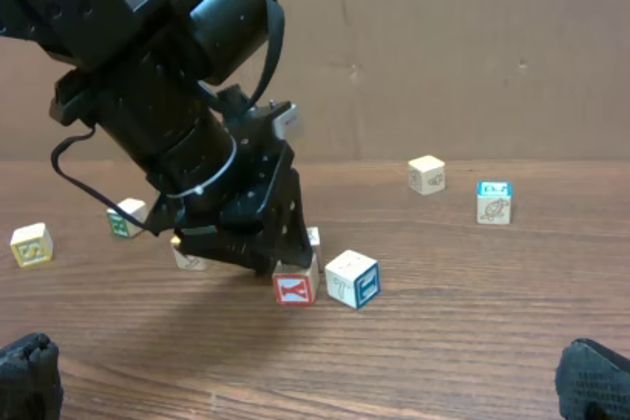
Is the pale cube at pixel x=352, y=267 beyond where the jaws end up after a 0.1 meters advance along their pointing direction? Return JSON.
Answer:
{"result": true}
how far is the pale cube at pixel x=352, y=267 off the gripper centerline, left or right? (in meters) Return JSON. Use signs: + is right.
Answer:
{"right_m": 0.024}
